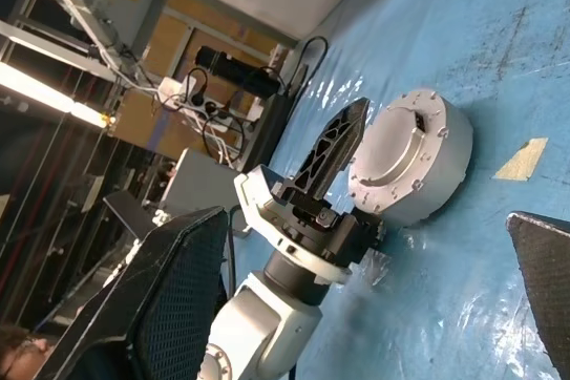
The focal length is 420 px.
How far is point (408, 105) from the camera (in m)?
0.282
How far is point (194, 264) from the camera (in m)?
0.081
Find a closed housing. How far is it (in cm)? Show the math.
Location: (410, 160)
Endpoints: (372, 214), (451, 102)
Span in pixels = √((451 − 372)² + (214 − 102)²) = 137 px
Physical span ≈ 8.5 cm
Distance from the camera = focal length × physical span ÷ span in pixels = 420 × 8.5 ÷ 137 = 26.1 cm
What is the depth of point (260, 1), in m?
1.082
